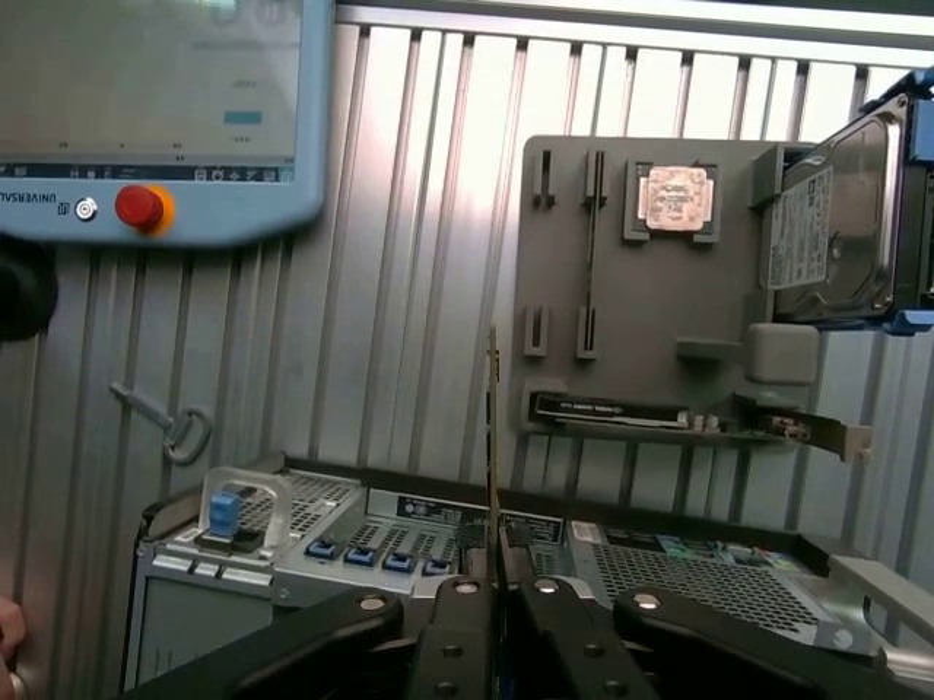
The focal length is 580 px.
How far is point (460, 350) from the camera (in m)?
0.430
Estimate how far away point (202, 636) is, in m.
0.283
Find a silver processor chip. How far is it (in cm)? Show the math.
Pixel: (676, 193)
Edge pixels: (639, 199), (712, 199)
Apparent size = 712 − 639 = 73 px
True size ≈ 4.9 cm
Depth = focal length × true size / apparent size = 580 × 4.9 / 73 = 38.9 cm
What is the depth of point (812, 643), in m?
0.265
